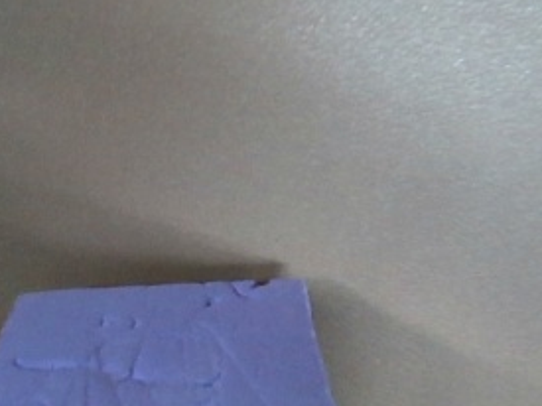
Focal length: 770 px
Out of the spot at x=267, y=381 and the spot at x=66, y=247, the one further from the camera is the spot at x=66, y=247.
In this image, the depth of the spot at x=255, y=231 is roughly 0.173 m.
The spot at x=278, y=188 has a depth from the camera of 0.171 m.
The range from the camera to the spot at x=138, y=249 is 0.173 m.
